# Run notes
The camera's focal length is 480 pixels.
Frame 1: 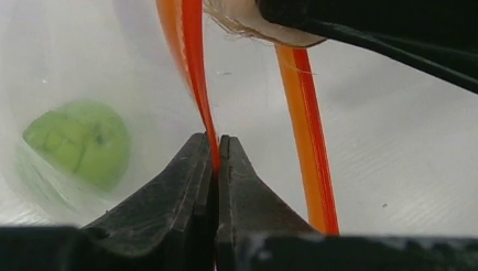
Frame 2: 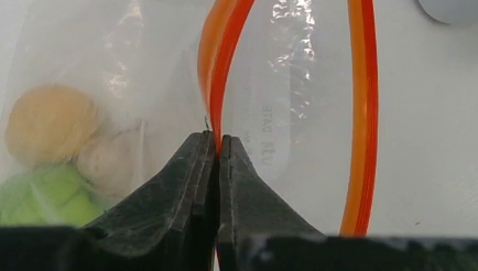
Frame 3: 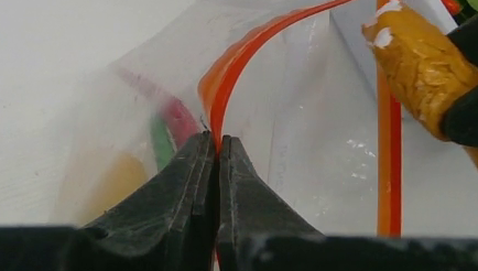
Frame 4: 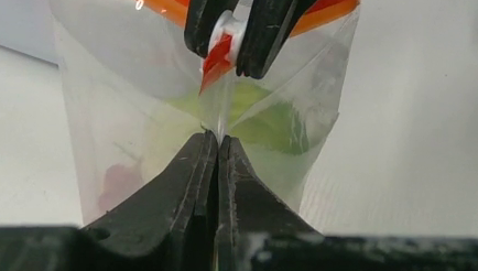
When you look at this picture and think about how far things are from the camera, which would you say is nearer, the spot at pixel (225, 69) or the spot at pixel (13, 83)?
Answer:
The spot at pixel (225, 69)
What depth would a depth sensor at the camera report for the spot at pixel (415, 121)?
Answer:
About 43.7 centimetres
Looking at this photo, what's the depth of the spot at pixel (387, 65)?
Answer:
About 48.9 centimetres
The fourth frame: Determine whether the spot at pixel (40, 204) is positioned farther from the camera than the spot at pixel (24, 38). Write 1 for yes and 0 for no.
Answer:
0
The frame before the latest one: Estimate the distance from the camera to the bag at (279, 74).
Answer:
About 46.3 centimetres
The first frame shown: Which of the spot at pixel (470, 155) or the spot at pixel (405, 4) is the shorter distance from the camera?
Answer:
The spot at pixel (405, 4)
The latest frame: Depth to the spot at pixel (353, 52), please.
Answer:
About 50.8 centimetres
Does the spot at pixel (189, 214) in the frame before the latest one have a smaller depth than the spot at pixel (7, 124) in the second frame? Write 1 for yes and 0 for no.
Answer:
1
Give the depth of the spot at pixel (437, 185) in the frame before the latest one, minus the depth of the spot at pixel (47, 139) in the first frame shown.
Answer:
13.7 centimetres
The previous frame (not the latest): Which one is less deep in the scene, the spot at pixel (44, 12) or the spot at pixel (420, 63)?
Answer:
The spot at pixel (420, 63)
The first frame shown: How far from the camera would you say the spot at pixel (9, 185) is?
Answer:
About 32.9 centimetres
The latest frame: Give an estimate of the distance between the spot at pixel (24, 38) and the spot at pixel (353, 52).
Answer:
About 35.9 centimetres
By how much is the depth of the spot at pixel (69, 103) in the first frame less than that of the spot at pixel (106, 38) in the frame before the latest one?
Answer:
8.1 centimetres
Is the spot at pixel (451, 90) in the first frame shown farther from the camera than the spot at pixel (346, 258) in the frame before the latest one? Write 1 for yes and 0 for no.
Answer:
1
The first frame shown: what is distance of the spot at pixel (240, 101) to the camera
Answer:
About 39.0 centimetres
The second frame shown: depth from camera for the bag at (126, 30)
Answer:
About 37.7 centimetres
